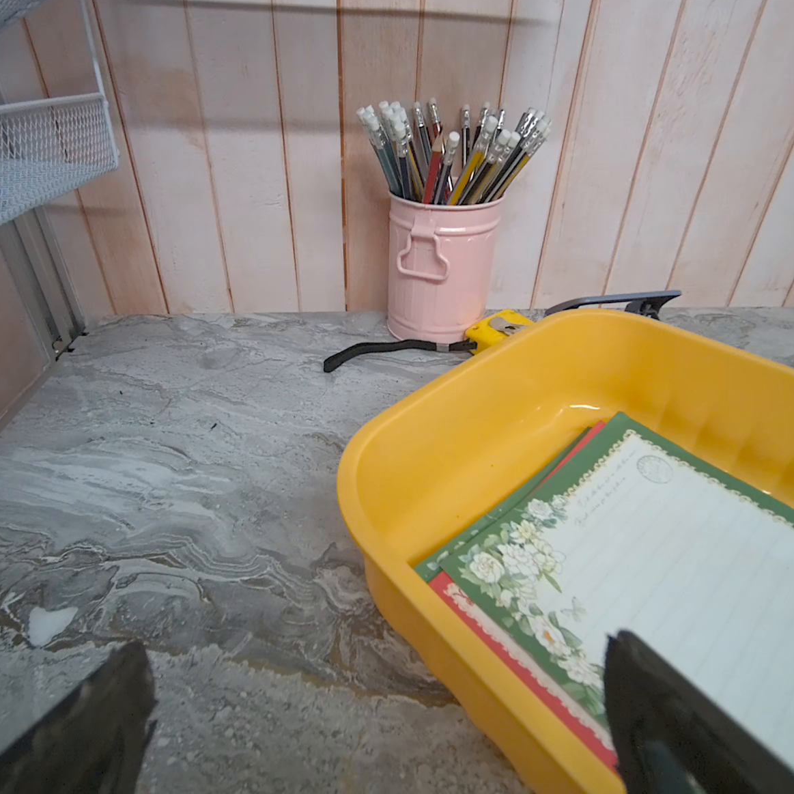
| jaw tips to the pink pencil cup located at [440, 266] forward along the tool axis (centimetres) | 30 |
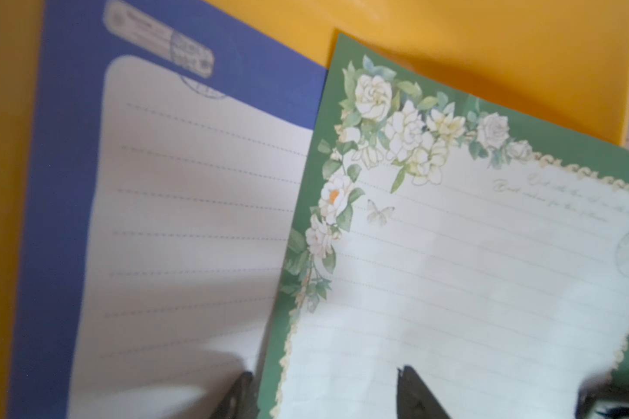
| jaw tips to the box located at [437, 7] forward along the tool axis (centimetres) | 6 |
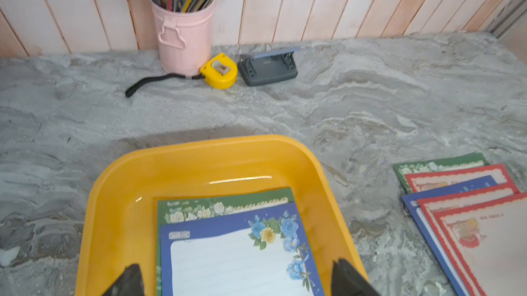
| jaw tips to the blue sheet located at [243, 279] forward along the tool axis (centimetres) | 11 |
